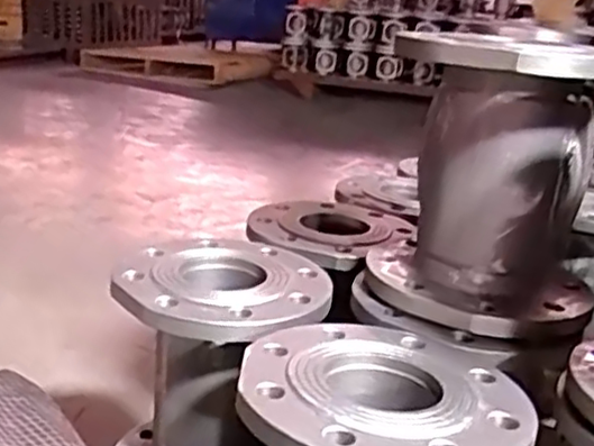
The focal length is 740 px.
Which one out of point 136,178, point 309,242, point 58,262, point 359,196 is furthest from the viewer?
point 136,178

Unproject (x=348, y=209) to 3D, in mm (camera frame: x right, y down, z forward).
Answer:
(62, -16, 904)

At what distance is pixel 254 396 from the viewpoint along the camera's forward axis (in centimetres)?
46.9

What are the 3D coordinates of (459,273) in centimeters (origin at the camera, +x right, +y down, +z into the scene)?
(13.4, 4.2, 62.5)

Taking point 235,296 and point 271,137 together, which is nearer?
point 235,296

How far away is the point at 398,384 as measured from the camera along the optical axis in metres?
0.531

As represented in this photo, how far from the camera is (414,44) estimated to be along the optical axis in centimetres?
56.2

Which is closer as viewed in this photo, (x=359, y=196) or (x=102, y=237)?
(x=359, y=196)

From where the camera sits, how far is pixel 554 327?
23.51 inches

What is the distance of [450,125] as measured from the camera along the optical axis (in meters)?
0.640

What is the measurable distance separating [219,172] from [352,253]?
1.644m

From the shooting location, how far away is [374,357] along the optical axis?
545 millimetres

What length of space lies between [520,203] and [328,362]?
198 millimetres

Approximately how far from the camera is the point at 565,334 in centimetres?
60.5

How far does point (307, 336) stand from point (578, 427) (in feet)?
0.648

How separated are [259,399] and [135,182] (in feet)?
6.001

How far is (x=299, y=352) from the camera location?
0.535m

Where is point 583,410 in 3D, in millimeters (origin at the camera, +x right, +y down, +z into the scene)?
(177, 116, 475)

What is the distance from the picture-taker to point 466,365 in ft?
1.804

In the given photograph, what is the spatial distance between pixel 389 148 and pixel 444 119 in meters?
2.229

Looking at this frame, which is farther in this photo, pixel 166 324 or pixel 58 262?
pixel 58 262

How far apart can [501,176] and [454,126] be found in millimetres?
73

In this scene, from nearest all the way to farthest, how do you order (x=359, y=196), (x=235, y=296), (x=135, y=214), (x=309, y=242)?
(x=235, y=296) < (x=309, y=242) < (x=359, y=196) < (x=135, y=214)
